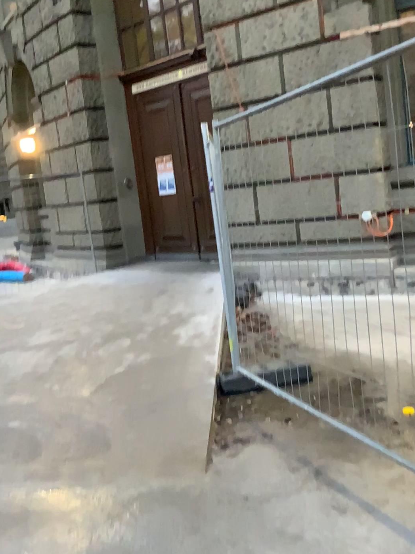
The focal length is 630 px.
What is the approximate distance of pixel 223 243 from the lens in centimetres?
456

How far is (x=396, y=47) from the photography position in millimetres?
2466

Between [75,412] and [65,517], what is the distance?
4.59ft

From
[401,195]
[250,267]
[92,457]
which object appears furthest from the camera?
[250,267]

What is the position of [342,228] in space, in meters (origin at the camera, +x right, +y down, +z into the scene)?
(0.67, -0.24, 3.11)

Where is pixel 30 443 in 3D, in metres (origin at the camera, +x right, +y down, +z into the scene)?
(-1.09, 1.02, 3.99)

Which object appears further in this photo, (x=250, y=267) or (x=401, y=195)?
(x=250, y=267)

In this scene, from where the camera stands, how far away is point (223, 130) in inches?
165

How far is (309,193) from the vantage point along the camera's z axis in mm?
3367

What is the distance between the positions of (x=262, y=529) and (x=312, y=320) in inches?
47.4

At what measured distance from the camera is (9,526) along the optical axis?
9.89ft

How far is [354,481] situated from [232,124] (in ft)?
7.51

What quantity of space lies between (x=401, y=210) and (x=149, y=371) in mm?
2896

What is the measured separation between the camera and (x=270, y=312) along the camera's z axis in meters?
4.00

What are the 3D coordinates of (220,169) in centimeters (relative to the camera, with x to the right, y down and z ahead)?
(9, -75, 435)

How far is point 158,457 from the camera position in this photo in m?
3.60

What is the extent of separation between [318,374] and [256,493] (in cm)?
80

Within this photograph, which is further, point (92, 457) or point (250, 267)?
point (250, 267)

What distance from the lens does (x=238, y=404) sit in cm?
443

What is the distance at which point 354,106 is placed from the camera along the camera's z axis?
2.86 meters

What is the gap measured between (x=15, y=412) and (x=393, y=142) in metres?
3.25

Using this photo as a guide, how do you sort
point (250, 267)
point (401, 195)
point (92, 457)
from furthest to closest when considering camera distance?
1. point (250, 267)
2. point (92, 457)
3. point (401, 195)
